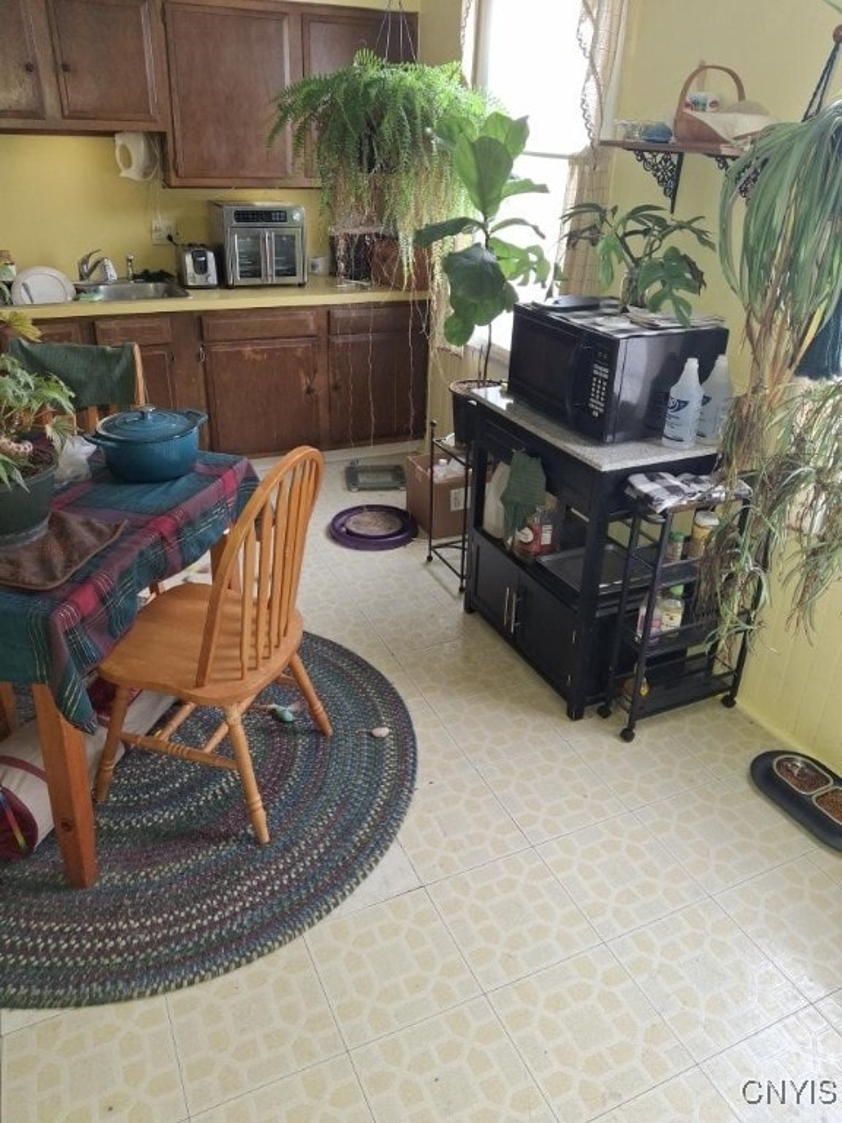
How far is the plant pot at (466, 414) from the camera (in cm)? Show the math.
Opposite edges: (492, 379), (457, 447)
Real size ≈ 27.6 cm
Size in pixels = √((492 − 457)² + (447 − 379)²) = 76 px
Focal length ≈ 800 px
Depth = focal length × real size ÷ size in pixels = 800 × 27.6 ÷ 76 = 290.5 cm
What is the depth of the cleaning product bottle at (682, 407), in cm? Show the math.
Opposite edges: (692, 357), (677, 444)
Real size ≈ 23.5 cm
Size in pixels = √((692 − 677)² + (444 − 357)²) = 88 px
Depth = focal length × real size ÷ size in pixels = 800 × 23.5 ÷ 88 = 213.6 cm
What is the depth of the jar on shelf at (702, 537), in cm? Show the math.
Opposite edges: (707, 510), (698, 558)
Real size ≈ 13.5 cm
Size in pixels = √((707 − 698)² + (558 − 510)²) = 49 px
Depth = focal length × real size ÷ size in pixels = 800 × 13.5 ÷ 49 = 220.4 cm
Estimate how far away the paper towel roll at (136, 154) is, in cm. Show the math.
Opposite edges: (136, 133), (136, 182)
Real size ≈ 23.4 cm
Size in pixels = 182 − 133 = 49 px
Depth = focal length × real size ÷ size in pixels = 800 × 23.4 ÷ 49 = 382.0 cm
